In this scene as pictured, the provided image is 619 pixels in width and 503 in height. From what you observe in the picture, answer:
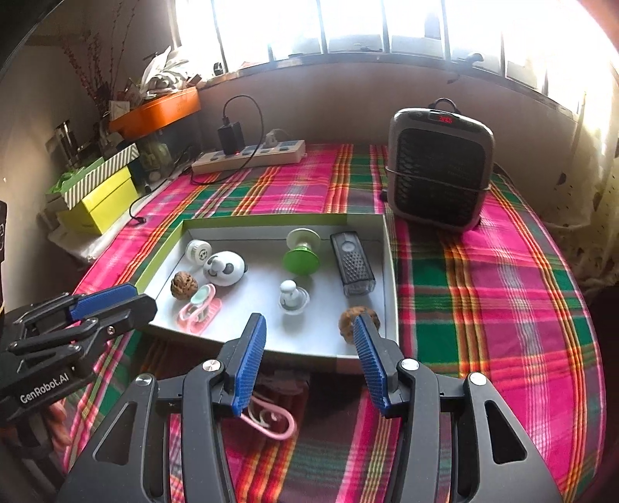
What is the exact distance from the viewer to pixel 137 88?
0.35 meters

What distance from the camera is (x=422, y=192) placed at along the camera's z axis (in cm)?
22.4

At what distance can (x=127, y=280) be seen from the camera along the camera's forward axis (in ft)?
0.84

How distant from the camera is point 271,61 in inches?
16.70

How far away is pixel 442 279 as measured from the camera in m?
0.20

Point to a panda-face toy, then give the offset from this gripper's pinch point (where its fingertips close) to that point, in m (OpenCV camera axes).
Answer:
(224, 267), offset (-0.081, -0.029, 0.089)

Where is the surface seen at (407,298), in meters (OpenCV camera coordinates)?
(0.087, 0.034, 0.193)

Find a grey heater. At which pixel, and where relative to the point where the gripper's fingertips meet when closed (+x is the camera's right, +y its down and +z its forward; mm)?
(439, 166), offset (129, -129, 68)

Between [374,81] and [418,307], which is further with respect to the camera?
[374,81]

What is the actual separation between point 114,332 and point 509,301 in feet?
1.02

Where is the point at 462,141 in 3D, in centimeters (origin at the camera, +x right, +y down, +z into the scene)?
(14.5, -11.1, 16.9)

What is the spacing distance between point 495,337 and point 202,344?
0.24m

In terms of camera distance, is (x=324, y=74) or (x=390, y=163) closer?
(x=390, y=163)

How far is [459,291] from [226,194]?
1.181 ft

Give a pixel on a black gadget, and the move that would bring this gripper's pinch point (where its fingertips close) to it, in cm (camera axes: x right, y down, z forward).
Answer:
[352, 262], offset (3.6, -3.4, 6.8)

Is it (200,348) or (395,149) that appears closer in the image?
(200,348)

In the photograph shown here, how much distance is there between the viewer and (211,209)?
34.5 cm

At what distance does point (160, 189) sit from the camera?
0.47 m

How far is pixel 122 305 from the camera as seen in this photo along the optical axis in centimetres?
10.7

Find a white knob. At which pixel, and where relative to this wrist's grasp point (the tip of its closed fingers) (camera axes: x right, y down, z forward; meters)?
(292, 297), offset (-0.013, -0.007, 0.055)

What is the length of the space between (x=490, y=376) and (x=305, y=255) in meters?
0.19
